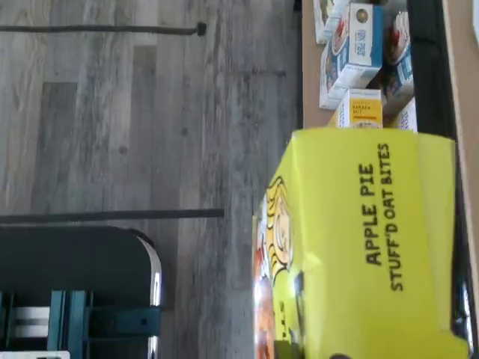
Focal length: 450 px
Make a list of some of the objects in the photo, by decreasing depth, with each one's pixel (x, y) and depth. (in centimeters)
- blue and white box: [398, 86]; 87.1 cm
- yellow and white box: [406, 119]; 83.3 cm
- blue and white box: [352, 57]; 80.2 cm
- yellow and white box: [359, 108]; 79.2 cm

